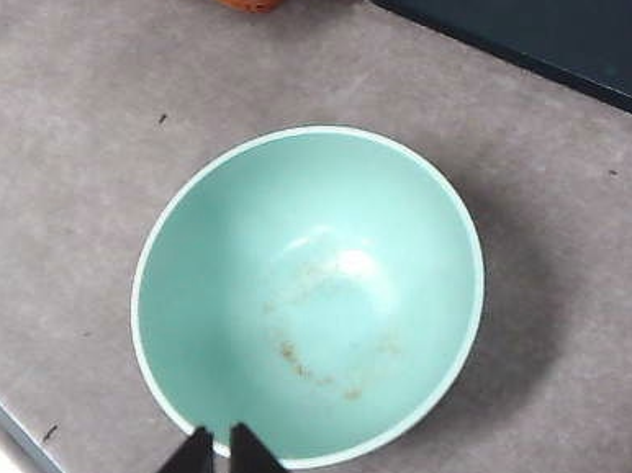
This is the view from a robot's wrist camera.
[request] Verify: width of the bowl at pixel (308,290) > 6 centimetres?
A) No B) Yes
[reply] B)
